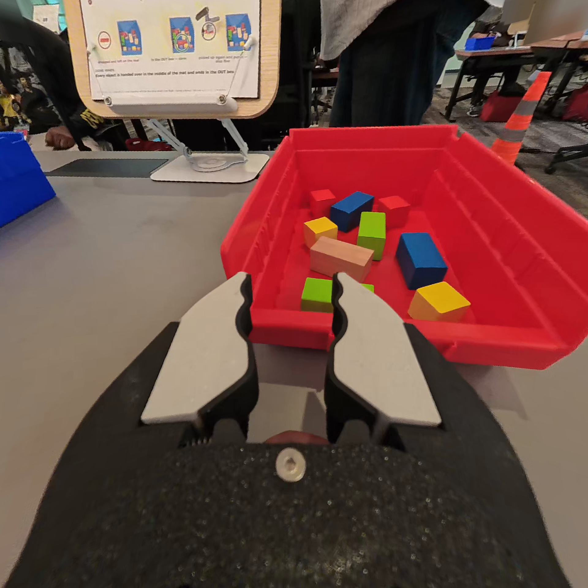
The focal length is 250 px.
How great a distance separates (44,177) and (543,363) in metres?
0.718

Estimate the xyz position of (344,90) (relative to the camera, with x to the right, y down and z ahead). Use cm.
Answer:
(13.7, -54.8, 66.4)

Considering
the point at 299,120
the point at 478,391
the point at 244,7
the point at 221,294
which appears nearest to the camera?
the point at 221,294

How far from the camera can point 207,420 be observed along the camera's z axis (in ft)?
0.207

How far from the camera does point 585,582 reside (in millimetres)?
116

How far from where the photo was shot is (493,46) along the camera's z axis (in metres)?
2.933

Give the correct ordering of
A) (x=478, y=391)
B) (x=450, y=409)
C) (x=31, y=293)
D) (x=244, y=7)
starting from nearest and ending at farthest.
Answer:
(x=450, y=409), (x=478, y=391), (x=31, y=293), (x=244, y=7)

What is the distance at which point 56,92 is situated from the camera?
1085mm

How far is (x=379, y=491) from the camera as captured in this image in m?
0.046

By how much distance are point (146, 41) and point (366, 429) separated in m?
0.574

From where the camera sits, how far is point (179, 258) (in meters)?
0.314

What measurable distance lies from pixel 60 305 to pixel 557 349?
0.422m

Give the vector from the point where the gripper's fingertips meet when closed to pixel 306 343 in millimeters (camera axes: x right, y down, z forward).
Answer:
(10, 45, 34)

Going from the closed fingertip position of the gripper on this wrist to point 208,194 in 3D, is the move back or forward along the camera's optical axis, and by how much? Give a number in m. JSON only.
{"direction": "forward", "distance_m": 0.307}

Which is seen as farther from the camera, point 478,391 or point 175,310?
point 175,310

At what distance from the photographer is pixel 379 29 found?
1.655 feet

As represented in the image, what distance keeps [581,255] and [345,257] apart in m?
0.156

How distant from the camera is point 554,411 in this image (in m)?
0.169

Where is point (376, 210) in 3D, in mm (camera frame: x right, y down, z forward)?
(125, -126, 373)

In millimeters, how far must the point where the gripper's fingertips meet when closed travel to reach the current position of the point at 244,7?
446

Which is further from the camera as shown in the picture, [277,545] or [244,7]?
[244,7]

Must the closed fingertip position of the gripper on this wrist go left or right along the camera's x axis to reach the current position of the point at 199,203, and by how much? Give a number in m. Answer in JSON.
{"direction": "left", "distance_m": 0.162}

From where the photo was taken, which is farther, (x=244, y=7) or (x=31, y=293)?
(x=244, y=7)

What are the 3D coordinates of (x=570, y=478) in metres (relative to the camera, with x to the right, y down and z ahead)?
(0.161, 0.107, 0.144)

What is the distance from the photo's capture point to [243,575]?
0.037 m

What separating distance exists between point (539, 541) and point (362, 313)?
66 millimetres

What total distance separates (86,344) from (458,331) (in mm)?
304
